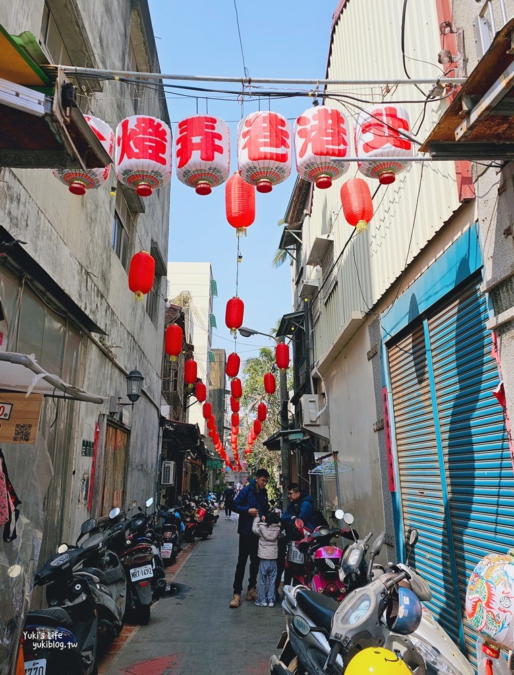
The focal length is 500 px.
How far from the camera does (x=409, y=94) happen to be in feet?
20.8

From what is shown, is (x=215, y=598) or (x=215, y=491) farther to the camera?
(x=215, y=491)

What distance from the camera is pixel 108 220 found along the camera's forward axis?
30.4 ft

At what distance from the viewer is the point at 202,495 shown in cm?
2327

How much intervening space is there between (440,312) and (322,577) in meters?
3.44

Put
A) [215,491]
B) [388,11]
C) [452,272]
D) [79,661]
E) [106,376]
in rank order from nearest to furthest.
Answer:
[79,661] < [452,272] < [388,11] < [106,376] < [215,491]

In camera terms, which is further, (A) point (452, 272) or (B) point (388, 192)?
(B) point (388, 192)

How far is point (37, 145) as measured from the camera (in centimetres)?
361

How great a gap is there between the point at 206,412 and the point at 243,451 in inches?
890

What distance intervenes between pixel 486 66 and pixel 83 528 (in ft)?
18.5

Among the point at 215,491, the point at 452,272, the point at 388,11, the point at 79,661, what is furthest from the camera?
the point at 215,491

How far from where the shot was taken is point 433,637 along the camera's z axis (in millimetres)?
3881

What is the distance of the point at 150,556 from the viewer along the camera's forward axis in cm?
673

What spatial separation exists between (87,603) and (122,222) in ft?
26.5

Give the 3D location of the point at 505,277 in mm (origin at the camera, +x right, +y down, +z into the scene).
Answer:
(1966, -478, 3943)

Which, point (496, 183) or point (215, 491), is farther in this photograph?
point (215, 491)

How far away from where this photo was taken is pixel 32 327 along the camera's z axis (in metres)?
5.98

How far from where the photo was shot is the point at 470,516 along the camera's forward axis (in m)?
4.77

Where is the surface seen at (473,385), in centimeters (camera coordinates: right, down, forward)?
(206, 46, 474)

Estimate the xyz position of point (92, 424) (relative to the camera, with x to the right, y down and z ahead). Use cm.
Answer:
(-273, 144, 830)

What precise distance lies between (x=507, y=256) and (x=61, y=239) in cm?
531

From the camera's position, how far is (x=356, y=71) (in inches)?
354

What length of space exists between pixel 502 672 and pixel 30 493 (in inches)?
143
